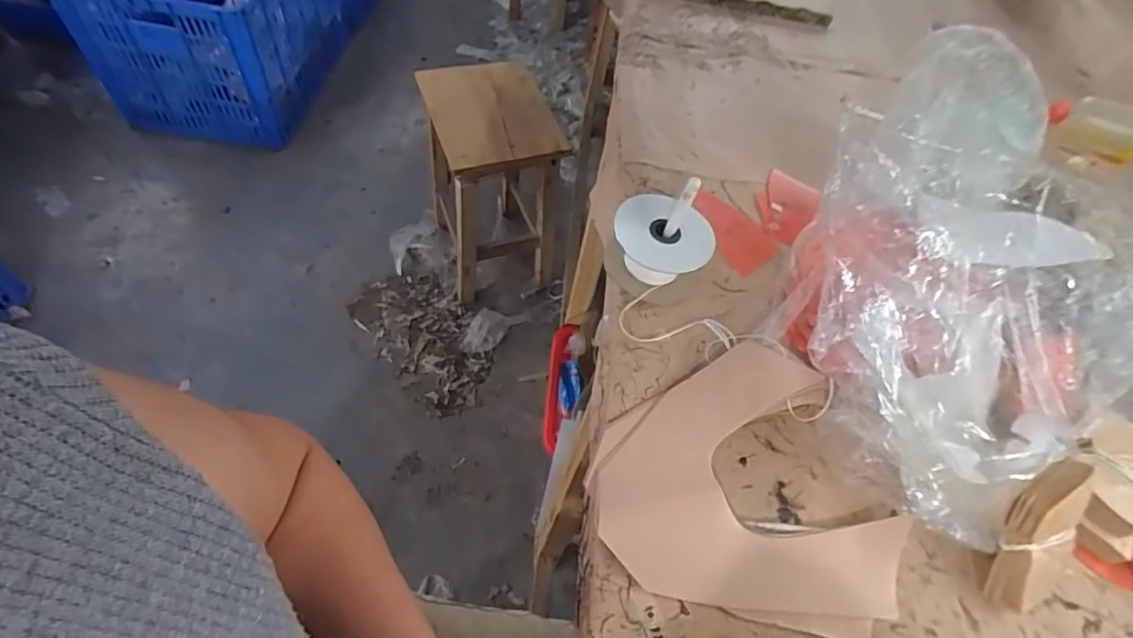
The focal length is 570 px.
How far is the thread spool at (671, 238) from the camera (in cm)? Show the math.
Edges: (623, 258), (712, 229)
Physical size ~ 8.5 cm
Apparent size = sqrt((712 - 623)**2 + (258 - 229)**2) = 94 px
Distance from the camera = focal length * physical size / apparent size = 570 * 8.5 / 94 = 51.5 cm
